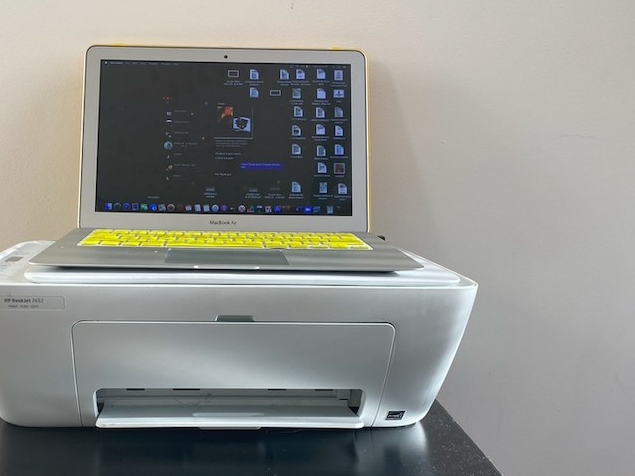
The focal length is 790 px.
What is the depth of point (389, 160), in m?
0.936
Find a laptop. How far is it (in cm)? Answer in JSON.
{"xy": [223, 163], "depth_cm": 83.7}
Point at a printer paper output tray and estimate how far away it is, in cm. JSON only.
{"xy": [231, 410], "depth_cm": 70.4}
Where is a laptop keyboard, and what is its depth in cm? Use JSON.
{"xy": [222, 240], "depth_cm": 74.1}
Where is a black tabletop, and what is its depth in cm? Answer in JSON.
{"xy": [202, 464], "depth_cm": 67.9}
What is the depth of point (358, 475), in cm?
66.0
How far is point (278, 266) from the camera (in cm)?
65.7
